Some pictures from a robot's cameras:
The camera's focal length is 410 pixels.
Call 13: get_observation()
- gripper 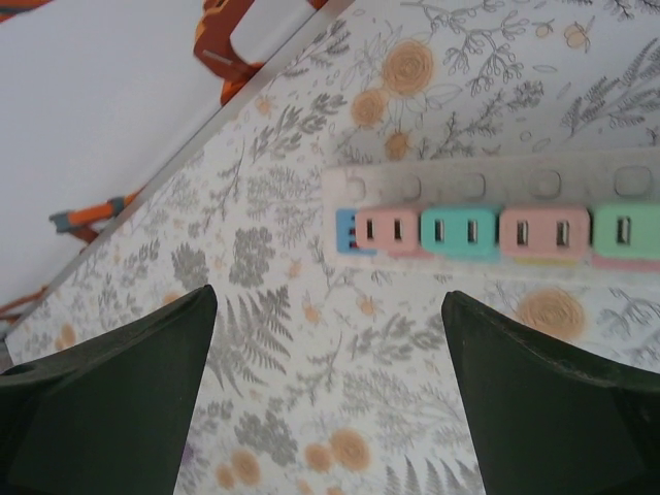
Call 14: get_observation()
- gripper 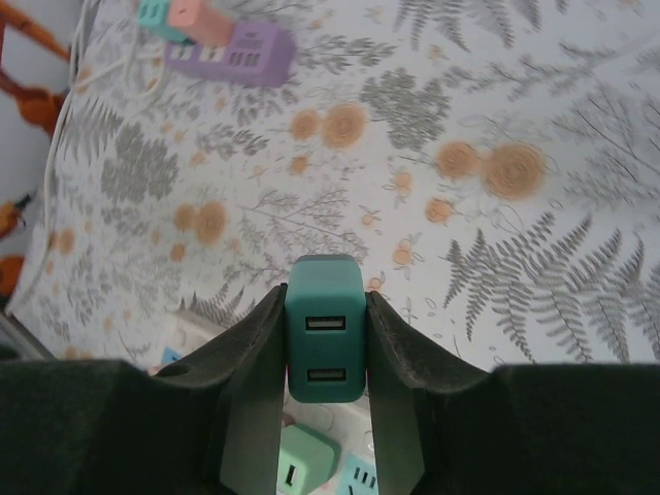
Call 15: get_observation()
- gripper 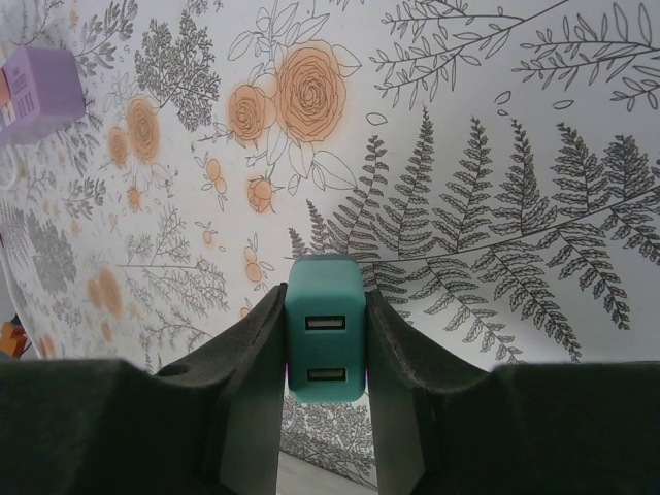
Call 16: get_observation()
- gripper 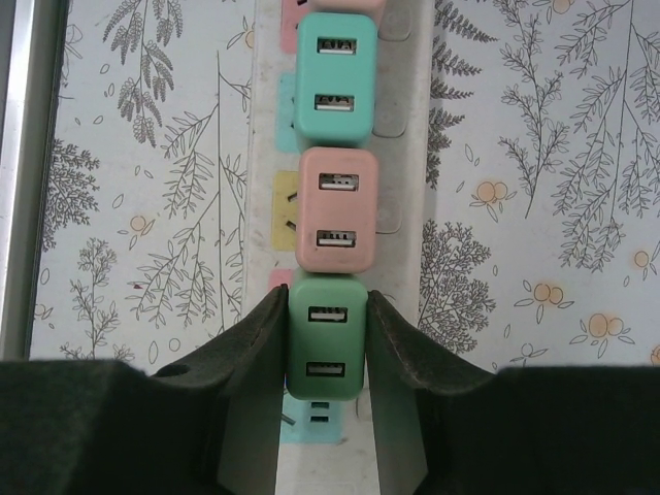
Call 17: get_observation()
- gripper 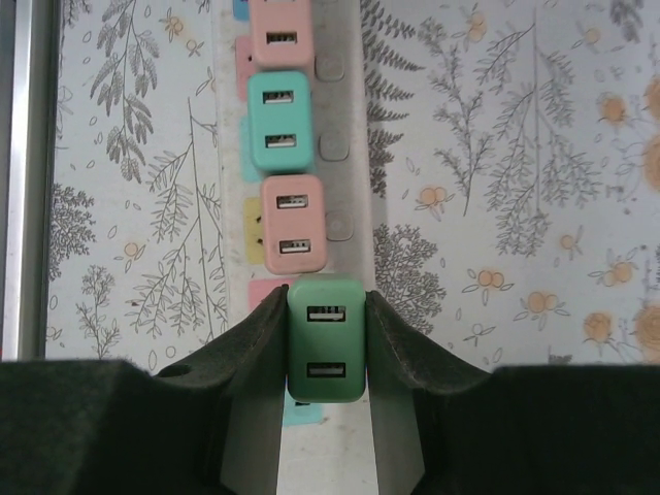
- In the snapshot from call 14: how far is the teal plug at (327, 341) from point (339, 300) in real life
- 1.4 cm
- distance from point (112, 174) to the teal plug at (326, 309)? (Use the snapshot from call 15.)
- 25.8 cm
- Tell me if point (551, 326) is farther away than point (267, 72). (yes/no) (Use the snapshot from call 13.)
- no
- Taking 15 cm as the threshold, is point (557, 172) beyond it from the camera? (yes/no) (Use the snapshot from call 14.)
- yes
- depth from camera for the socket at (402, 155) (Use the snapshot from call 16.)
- 17.5 cm
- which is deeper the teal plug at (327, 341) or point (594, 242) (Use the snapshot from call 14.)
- point (594, 242)
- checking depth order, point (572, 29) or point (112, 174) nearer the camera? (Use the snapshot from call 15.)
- point (572, 29)
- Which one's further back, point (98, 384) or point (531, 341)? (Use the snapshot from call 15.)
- point (531, 341)
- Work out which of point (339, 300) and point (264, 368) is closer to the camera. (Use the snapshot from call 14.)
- point (264, 368)
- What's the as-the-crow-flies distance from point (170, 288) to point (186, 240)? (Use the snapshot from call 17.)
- 2.9 cm
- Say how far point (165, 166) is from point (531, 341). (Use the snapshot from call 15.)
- 22.6 cm
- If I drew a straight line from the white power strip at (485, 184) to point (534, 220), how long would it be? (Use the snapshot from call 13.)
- 5.9 cm
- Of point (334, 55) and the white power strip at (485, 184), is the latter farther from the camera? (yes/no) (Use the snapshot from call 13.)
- no
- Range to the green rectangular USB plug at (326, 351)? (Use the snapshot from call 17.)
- 12.7 cm
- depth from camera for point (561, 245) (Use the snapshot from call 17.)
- 25.4 cm
